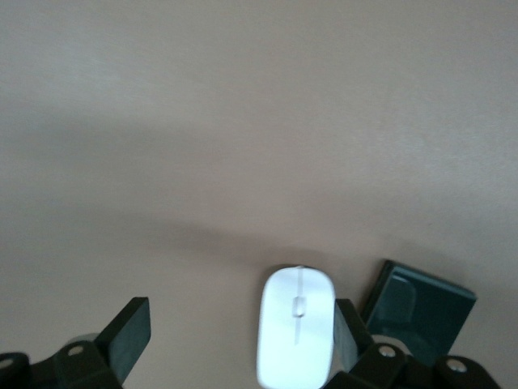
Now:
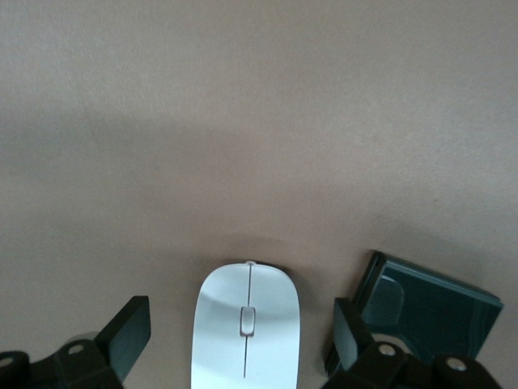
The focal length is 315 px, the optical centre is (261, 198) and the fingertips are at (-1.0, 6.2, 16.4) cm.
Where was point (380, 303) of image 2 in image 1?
[393, 302]
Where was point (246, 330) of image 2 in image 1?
[298, 312]
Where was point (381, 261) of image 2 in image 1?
[391, 266]
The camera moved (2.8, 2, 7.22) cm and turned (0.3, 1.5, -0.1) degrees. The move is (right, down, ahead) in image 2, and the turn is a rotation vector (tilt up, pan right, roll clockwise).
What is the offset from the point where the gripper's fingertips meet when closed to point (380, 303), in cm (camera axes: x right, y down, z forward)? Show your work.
Match in image 1: (393, 302)
Lens distortion: small
With the camera's turn undone = (393, 302) rotated by (-0.3, -1.5, 0.1) degrees = (383, 303)
Parallax in x = 383 - 380 = 3 px, too small to triangulate
Depth ≈ 16.7 cm
Right of the camera = (x - centre x) * depth / focal length = (380 - 261) * 16.7 / 315 = 6.3 cm
Down from the camera = (y - centre y) * depth / focal length = (303 - 198) * 16.7 / 315 = 5.6 cm
Offset = (right, down, depth) - fingertips = (6.3, 5.6, 16.7) - (-1.0, 6.2, 16.4) = (7.3, -0.6, 0.3) cm
Between the fingers? no
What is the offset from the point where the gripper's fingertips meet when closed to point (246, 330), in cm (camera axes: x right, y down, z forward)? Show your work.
Match in image 1: (298, 312)
Lens distortion: small
With the camera's turn undone = (298, 312) rotated by (-0.3, -1.5, 0.1) degrees = (290, 314)
Parallax in x = 290 - 246 = 44 px
Pixels from centre = 290 - 261 = 29 px
Depth = (focal length * move right - pixels from centre * move ahead) / parallax = (315 * 2.8 - 29 * 7.22) / 44 = (882 - 209.38) / 44 = 672.62 / 44 = 15.3 cm
Right of the camera = (x - centre x) * depth / focal length = (246 - 261) * 15.3 / 315 = -0.7 cm
Down from the camera = (y - centre y) * depth / focal length = (330 - 198) * 15.3 / 315 = 6.4 cm
Offset = (right, down, depth) - fingertips = (-0.7, 6.4, 15.3) - (-1.0, 6.2, 16.4) = (0.3, 0.2, -1.1) cm
Between the fingers? yes
